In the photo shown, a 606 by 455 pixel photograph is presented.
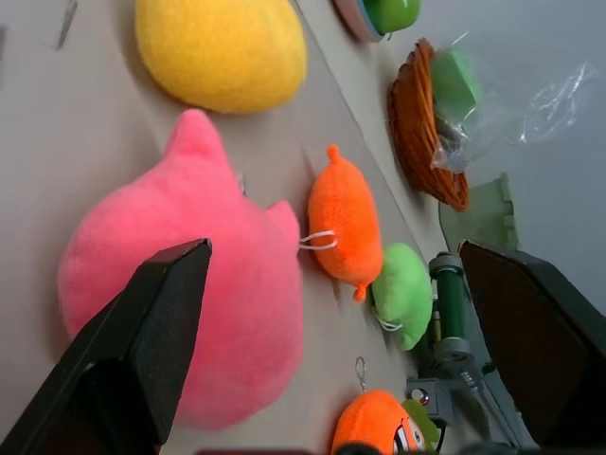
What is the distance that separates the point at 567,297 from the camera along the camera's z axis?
0.07 meters

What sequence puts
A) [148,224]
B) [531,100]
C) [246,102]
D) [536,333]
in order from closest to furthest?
[536,333]
[148,224]
[246,102]
[531,100]

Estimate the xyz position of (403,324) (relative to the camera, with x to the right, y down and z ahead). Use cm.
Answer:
(8.7, 8.2, 32.0)

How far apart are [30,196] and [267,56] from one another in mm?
112

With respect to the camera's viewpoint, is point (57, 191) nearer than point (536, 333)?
No

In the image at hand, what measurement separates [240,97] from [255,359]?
0.12 m

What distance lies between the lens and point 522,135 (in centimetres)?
53.5

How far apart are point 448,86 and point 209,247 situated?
0.42 m

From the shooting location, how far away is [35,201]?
0.361 ft

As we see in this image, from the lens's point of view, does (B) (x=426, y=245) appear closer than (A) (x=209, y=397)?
No

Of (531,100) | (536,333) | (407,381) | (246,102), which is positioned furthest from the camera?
(531,100)

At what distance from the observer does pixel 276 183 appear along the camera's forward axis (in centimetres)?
23.2

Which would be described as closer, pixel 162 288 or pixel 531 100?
pixel 162 288

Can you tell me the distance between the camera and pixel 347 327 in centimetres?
27.9

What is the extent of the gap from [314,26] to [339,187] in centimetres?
19.0

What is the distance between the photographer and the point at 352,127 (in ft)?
1.22

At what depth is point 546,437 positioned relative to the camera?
0.222 feet

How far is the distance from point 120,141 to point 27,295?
6.6 centimetres

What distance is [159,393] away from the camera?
0.221ft

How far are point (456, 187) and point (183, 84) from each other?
1.364 ft

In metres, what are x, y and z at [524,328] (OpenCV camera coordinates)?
(0.045, 0.020, 0.075)

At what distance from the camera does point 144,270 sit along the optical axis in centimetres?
7.5

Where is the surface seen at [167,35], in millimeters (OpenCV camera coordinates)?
(-55, -78, 149)
